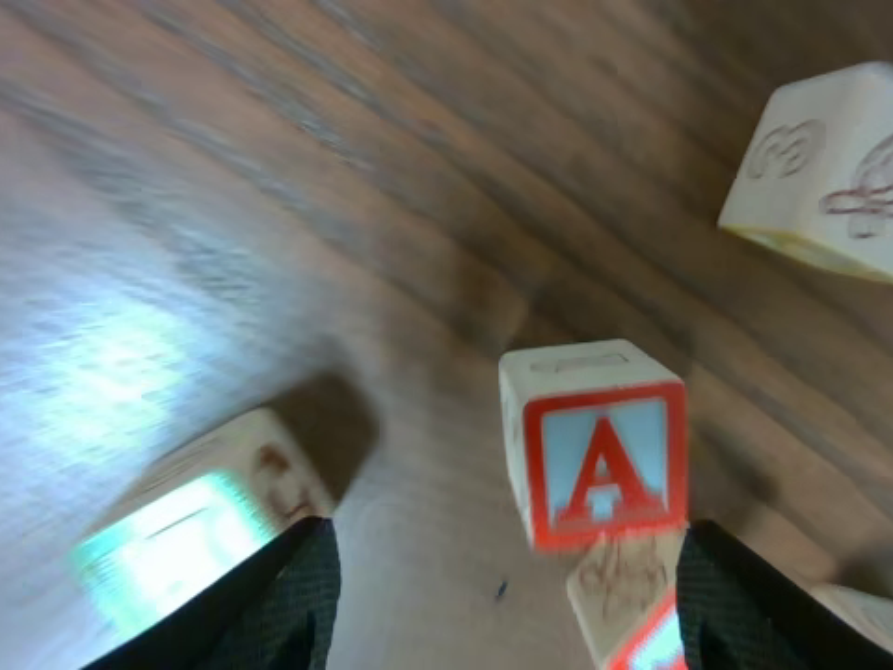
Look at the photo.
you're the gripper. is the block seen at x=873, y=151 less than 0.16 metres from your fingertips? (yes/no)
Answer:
yes
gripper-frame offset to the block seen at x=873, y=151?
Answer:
right 0.063 metres, up 0.056 metres, forward 0.034 metres
